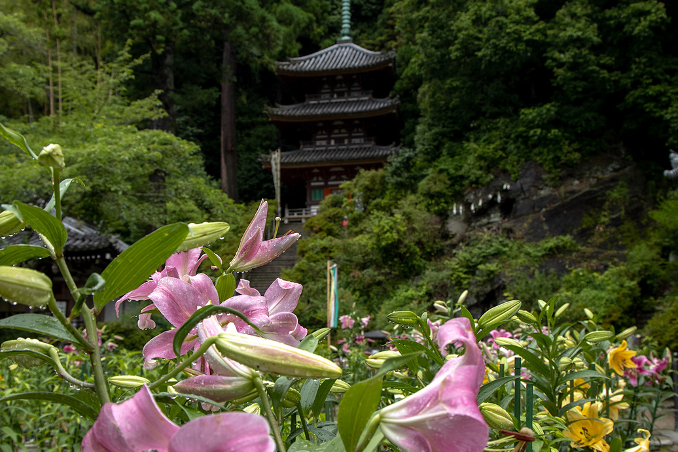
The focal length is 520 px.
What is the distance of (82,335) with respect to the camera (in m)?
0.28

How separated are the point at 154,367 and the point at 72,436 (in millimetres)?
1135

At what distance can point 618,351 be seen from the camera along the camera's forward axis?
1024mm

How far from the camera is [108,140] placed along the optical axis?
636 centimetres

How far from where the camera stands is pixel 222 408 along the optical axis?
0.35 m

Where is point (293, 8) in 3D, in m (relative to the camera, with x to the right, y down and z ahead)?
(-1.05, -5.03, 12.00)

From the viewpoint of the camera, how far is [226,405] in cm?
36

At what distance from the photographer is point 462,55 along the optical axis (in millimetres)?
8777

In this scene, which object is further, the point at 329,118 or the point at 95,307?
the point at 329,118

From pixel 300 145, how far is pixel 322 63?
218 centimetres

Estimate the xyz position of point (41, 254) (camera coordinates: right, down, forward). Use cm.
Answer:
(-18, 2, 31)

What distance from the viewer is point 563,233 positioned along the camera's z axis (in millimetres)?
8139

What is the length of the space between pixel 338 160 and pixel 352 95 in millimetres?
2198

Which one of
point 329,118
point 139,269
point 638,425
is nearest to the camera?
point 139,269

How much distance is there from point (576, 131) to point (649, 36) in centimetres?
171

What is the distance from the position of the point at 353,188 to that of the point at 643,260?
504 cm

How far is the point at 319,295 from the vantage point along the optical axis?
27.8 ft

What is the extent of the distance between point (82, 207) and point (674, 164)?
7184mm

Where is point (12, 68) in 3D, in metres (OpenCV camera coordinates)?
(-4.59, -2.22, 7.36)

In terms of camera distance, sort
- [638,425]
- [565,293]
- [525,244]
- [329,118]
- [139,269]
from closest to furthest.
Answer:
[139,269]
[638,425]
[565,293]
[525,244]
[329,118]

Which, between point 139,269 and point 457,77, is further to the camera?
point 457,77

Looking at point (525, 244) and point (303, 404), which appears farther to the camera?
point (525, 244)

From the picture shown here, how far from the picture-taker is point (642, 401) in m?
1.40
